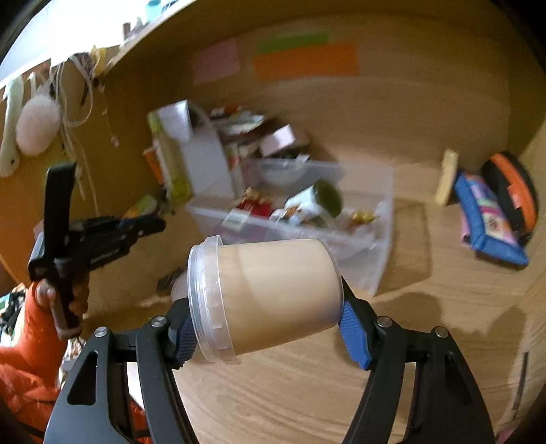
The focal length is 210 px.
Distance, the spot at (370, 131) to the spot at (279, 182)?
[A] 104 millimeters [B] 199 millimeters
[B] 199 millimeters
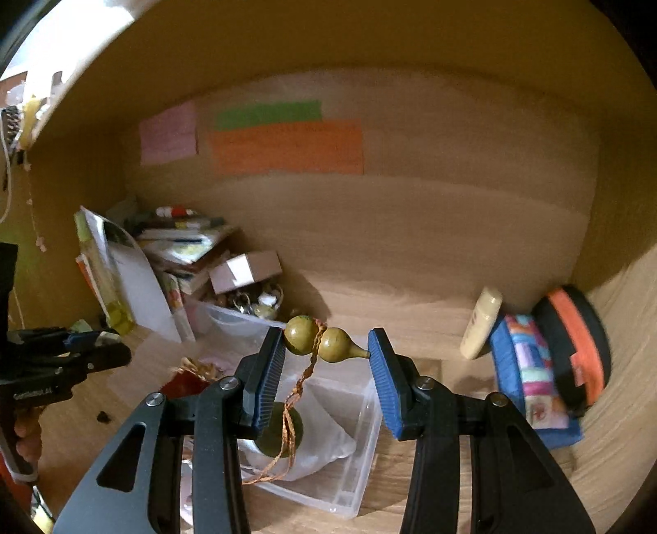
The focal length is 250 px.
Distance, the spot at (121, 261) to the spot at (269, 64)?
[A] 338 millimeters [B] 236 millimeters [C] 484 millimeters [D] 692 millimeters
[A] 338 millimeters
